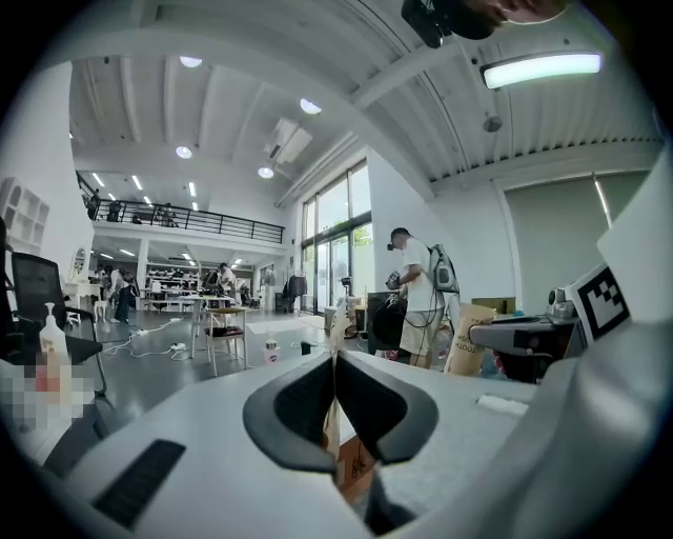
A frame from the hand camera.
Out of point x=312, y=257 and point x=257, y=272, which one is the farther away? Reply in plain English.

Point x=257, y=272 is further away.

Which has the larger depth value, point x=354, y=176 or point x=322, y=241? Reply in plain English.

Point x=322, y=241 lies farther out.

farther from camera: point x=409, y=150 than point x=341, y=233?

no

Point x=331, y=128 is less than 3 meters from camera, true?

no

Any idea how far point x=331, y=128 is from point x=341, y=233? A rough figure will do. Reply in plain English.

Roughly 3.1 meters in a straight line.

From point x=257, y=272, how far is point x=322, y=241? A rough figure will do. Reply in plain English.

My estimate is 3.5 meters.

